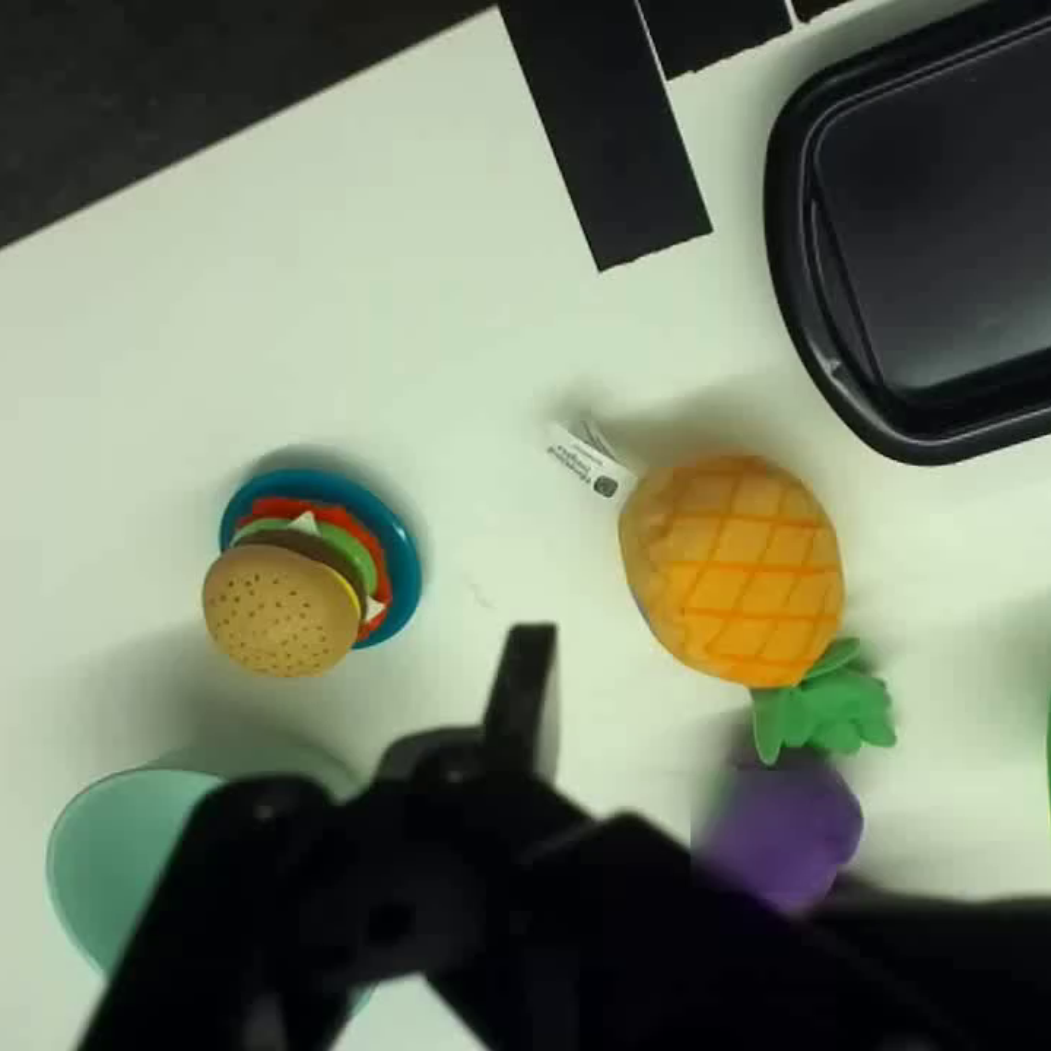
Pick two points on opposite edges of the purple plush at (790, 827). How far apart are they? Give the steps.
Physical size ≈ 6.4 cm
Opposite edges: (724, 790), (849, 860)
Apparent size = √((849 - 724)² + (860 - 790)²) = 143 px
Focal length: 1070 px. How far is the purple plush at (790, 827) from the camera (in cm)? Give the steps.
Distance from the camera = focal length · physical size / apparent size = 1070 · 6.4 / 143 = 47.9 cm
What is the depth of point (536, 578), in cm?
50.3
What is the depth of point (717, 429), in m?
0.458
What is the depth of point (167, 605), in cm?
54.5
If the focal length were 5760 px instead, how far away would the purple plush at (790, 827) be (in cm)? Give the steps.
Distance from the camera = focal length · physical size / apparent size = 5760 · 6.4 / 143 = 257.8 cm
